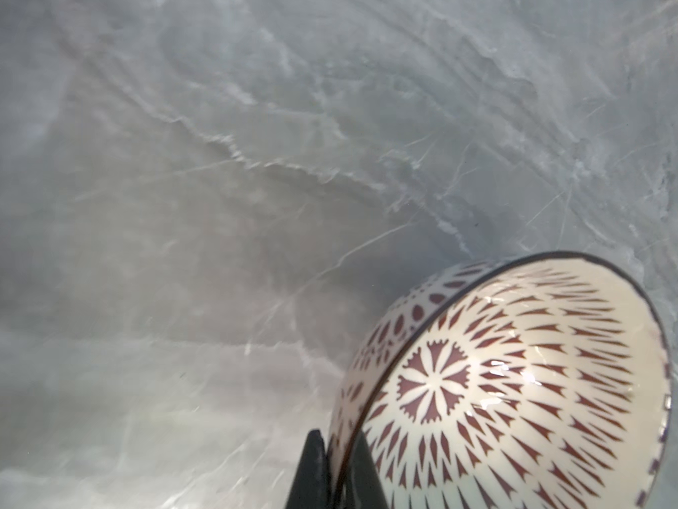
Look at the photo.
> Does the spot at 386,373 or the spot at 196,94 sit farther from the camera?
The spot at 196,94
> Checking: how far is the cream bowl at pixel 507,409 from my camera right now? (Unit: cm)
14 cm
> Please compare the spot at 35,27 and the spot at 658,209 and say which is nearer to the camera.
The spot at 35,27
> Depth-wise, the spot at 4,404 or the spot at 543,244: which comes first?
The spot at 4,404
